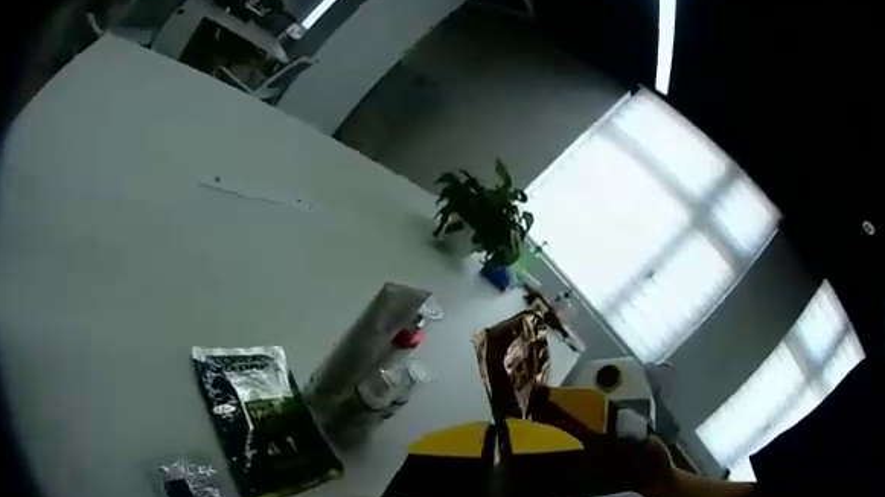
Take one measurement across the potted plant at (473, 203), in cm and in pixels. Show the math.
True span ≈ 37.5 cm
Opposite edges: (440, 176), (523, 243)
Span in the image = √((523 − 440)² + (243 − 176)²) = 107 px
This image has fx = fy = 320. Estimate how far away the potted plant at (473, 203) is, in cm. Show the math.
Distance = focal length × true span / span in the image = 320 × 37.5 / 107 = 112.1 cm
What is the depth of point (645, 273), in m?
2.28
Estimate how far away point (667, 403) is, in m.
2.07
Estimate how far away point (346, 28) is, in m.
1.92
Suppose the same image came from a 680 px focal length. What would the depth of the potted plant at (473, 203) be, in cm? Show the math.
Distance = focal length × true span / span in the image = 680 × 37.5 / 107 = 238.3 cm
